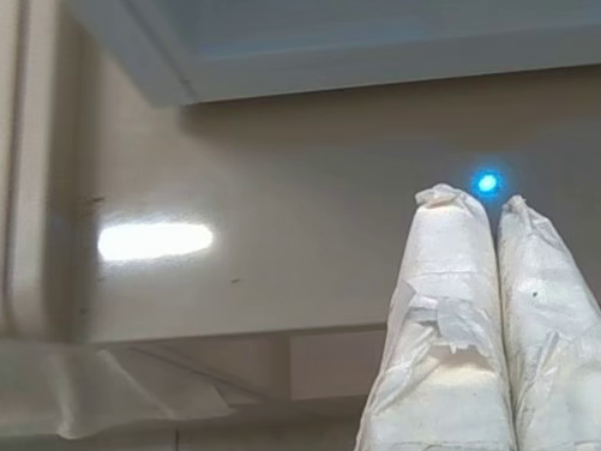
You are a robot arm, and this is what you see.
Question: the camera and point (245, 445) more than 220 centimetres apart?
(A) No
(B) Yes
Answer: A

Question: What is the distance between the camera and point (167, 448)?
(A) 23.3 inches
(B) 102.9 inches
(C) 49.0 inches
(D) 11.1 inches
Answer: C

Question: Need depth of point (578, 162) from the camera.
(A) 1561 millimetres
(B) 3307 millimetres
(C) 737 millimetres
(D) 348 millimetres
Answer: D

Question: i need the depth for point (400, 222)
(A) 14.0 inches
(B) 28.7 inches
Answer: A

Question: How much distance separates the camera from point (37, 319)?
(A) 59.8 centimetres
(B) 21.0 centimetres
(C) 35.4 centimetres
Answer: C

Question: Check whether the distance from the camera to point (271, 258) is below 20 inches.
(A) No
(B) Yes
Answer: B

